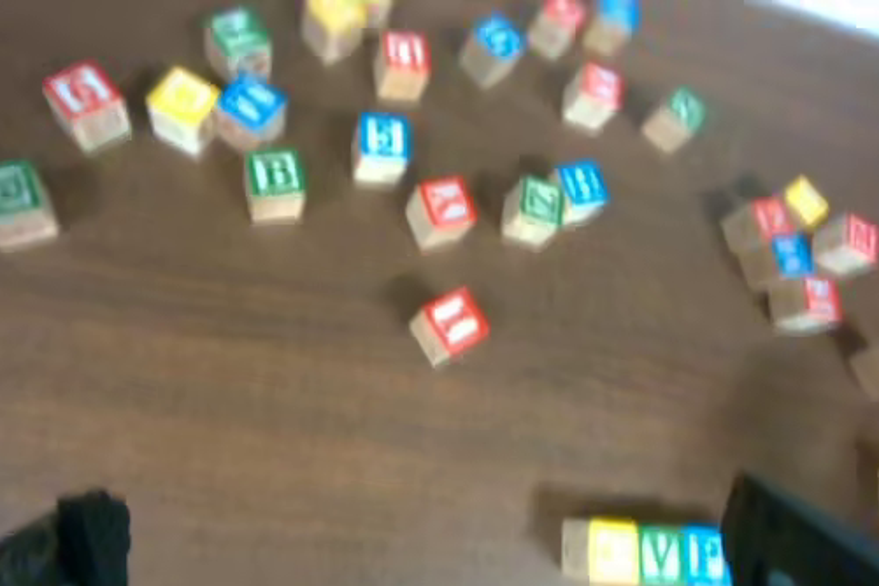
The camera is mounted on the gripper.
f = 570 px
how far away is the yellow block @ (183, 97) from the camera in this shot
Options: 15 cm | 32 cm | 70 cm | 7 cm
32 cm
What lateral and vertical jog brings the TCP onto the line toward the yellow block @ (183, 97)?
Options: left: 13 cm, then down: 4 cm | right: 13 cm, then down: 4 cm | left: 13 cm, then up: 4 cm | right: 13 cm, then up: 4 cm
left: 13 cm, then up: 4 cm
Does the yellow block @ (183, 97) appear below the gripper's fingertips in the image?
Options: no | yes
no
